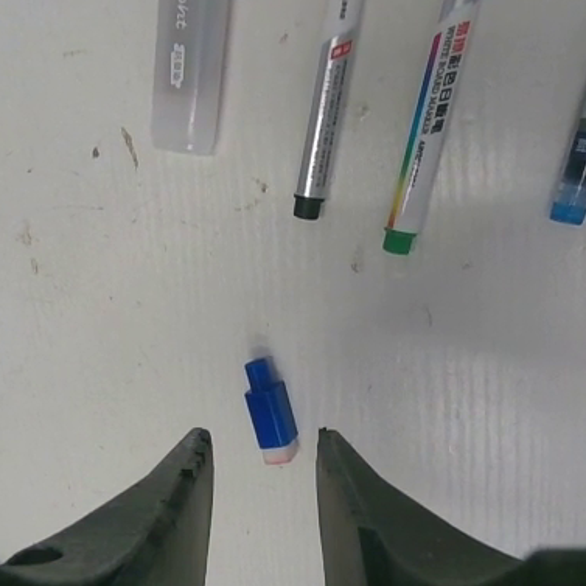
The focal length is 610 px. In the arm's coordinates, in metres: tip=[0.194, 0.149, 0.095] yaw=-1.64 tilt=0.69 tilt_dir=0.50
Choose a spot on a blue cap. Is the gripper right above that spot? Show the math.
Blue cap: pixel (269, 404)
Going straight down, the gripper lands at: (355, 357)
Offset right in the picture ≈ -0.029 m
Offset up in the picture ≈ -0.019 m
Picture right, in the arm's axes = (cos(yaw), sin(yaw)) = (cos(-1.64), sin(-1.64)) = (-0.069, -0.998)
Picture up, in the arm's axes = (-sin(yaw), cos(yaw)) = (0.998, -0.069)
Move = offset right × picture right + offset up × picture up = -0.029 × (-0.069, -0.998) + (-0.019) × (0.998, -0.069) = (-0.017, 0.030) m
Target = tip + move = (0.194, 0.149) + (-0.017, 0.030) = (0.177, 0.179) m
Distance to move = √((-0.017)² + 0.030²) = 0.034 m
Lined up (within 0.02 m)? 0.034 ≥ 0.02, so no
